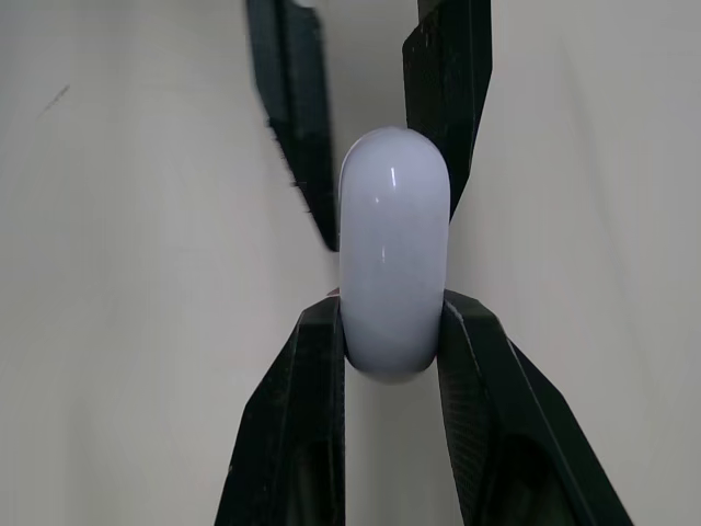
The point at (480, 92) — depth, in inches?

~3.8 in

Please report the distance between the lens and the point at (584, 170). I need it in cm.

~22.2 cm

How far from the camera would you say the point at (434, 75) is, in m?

~0.097 m

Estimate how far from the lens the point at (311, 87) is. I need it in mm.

~90 mm

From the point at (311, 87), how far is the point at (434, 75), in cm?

~2.9 cm

